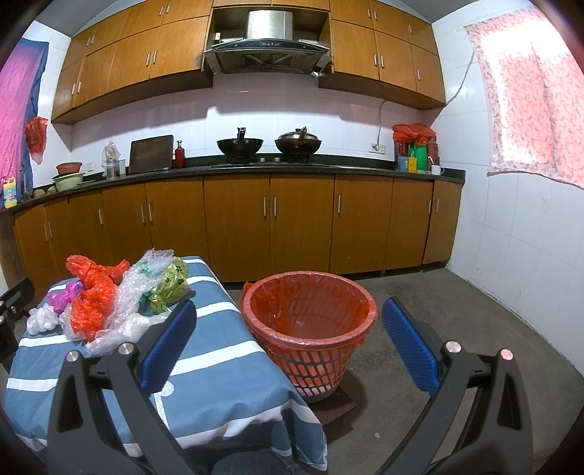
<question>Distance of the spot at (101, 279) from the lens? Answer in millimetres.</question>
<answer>320 millimetres</answer>
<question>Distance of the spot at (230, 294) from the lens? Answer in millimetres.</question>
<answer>1370 millimetres</answer>
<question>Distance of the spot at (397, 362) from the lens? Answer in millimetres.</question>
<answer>800 millimetres</answer>
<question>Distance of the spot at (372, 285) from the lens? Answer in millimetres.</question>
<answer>1467 millimetres</answer>
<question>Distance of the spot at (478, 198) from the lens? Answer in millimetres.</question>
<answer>1265 millimetres</answer>
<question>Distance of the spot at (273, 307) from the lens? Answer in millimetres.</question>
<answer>556 millimetres</answer>
